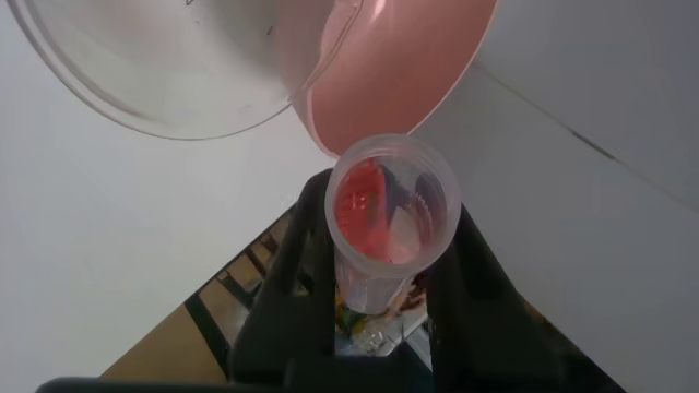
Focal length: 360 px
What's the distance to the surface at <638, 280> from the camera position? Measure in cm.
40 cm.

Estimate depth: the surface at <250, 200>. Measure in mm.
325 mm.

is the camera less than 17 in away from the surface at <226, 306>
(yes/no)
No.

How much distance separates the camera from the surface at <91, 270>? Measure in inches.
10 in.

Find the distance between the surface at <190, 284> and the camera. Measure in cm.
36 cm.

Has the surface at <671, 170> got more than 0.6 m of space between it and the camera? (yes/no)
No.

